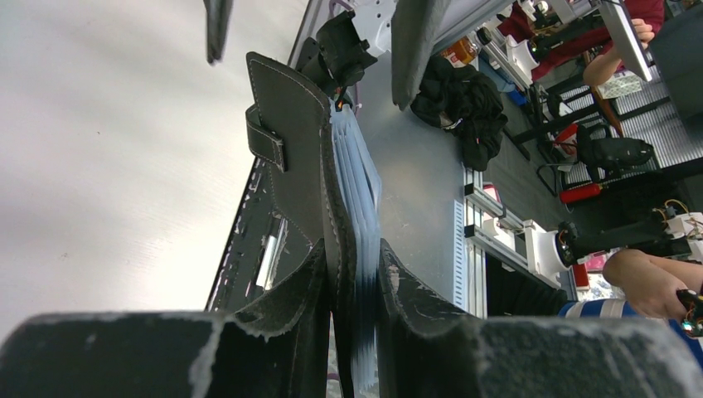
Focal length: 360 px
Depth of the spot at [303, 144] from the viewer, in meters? It's 0.161 m away.
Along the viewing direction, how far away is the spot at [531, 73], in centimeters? I'd say 149.3 cm.
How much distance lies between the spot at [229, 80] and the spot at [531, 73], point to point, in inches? Approximately 54.5 in.
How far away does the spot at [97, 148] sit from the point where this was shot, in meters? 0.382 m or so.
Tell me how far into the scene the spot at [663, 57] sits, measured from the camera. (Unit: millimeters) Roughly 3579 mm from the viewpoint.
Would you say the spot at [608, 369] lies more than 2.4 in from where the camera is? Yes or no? no
